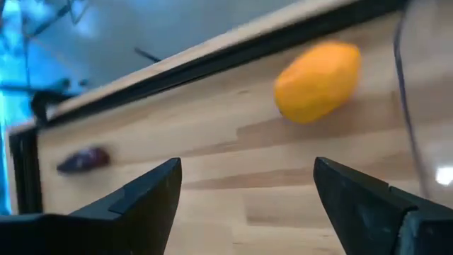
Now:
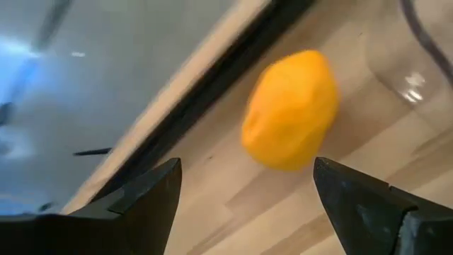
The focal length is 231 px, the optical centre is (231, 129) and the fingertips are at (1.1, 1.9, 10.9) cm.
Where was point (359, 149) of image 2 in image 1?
[355, 136]
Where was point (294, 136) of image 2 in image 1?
[311, 94]
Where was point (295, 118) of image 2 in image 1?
[317, 82]
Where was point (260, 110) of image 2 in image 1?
[297, 68]
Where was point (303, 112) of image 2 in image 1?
[324, 80]
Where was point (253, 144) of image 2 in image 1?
[281, 90]
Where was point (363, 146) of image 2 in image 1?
[358, 136]
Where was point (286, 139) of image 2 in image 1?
[305, 94]
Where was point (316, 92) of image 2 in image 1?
[340, 72]
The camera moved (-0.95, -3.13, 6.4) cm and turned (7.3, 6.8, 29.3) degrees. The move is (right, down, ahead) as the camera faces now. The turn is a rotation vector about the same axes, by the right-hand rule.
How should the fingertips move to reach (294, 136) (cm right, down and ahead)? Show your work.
Same point in image 1: (311, 94)
Lens distortion: small
With the camera's turn undone = (311, 94) rotated by (-7.3, -6.8, -29.3) degrees = (263, 97)
Shift in y = 97 − 136 = -39 px
Pixels from centre = 97 − 129 = -32 px
Depth = (focal length × move down − pixels from centre × move ahead) / shift = (231 × (-3.13) − (-32) × 6.4) / (-39) = (-723.03 − (-204.8)) / (-39) = -518.23 / (-39) = 13.3 cm
Right of the camera = (x − centre x) × depth / focal length = (294 − 231) × 13.3 / 231 = 3.6 cm
Down from the camera = (y − centre y) × depth / focal length = (136 − 129) × 13.3 / 231 = 0.4 cm
From the fingertips = (right, down, depth) − fingertips = (3.6, 0.4, 13.3) − (1.1, 1.9, 10.9) = (2.5, -1.5, 2.4) cm
Between the fingers? no
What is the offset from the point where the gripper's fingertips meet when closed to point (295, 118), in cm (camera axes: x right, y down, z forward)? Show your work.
Same point in image 1: (317, 82)
Lens distortion: small
With the camera's turn undone = (317, 82) rotated by (-7.3, -6.8, -29.3) degrees = (262, 85)
Shift in x = 262 − 295 = -33 px
Pixels from centre = 262 − 231 = 31 px
Depth = (focal length × move right − pixels from centre × move ahead) / shift = (231 × (-0.95) − 31 × 6.4) / (-33) = (-219.45 − 198.4) / (-33) = -417.85 / (-33) = 12.7 cm
Right of the camera = (x − centre x) × depth / focal length = (295 − 231) × 12.7 / 231 = 3.5 cm
Down from the camera = (y − centre y) × depth / focal length = (118 − 129) × 12.7 / 231 = -0.6 cm
From the fingertips = (right, down, depth) − fingertips = (3.5, -0.6, 12.7) − (1.1, 1.9, 10.9) = (2.4, -2.5, 1.8) cm
Between the fingers? no
